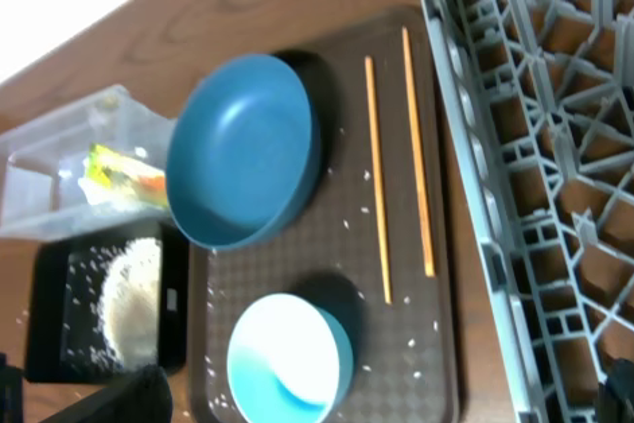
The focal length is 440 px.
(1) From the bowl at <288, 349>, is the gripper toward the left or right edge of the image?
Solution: Right.
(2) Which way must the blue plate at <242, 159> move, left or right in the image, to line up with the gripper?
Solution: Right.
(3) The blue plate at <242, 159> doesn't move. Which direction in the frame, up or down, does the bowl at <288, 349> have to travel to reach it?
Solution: Up.
